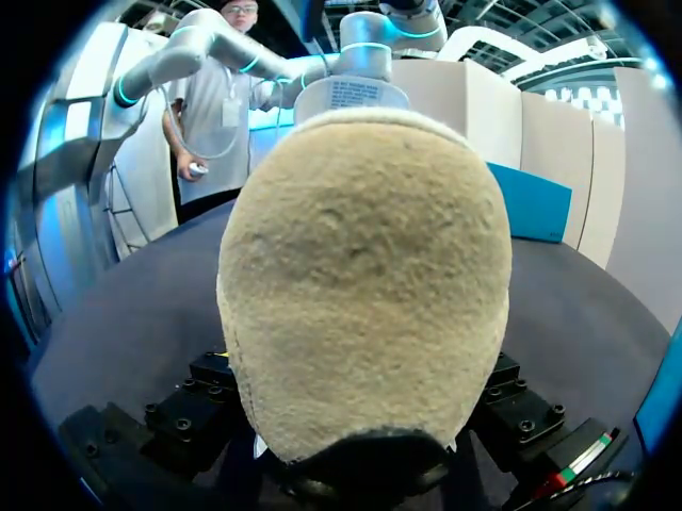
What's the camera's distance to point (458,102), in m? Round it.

Around 1.27 m.

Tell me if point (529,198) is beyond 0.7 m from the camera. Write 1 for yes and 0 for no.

0

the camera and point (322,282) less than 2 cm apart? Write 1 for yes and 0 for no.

0

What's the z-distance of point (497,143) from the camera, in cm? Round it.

The depth is 142 cm.

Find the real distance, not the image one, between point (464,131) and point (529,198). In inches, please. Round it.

That's roughly 55 in.

